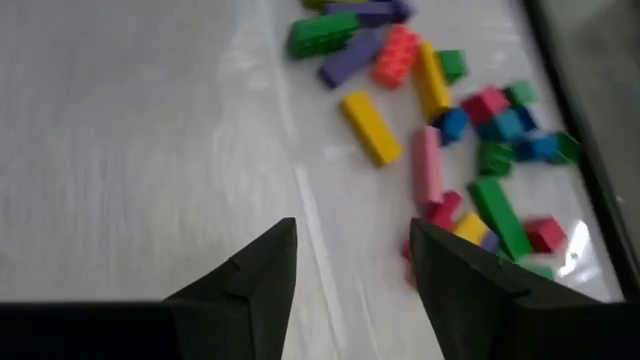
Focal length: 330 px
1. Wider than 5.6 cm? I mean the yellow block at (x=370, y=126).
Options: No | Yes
No
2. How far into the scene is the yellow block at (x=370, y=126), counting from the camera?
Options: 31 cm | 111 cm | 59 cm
31 cm
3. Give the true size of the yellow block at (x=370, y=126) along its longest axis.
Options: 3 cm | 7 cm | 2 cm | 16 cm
7 cm
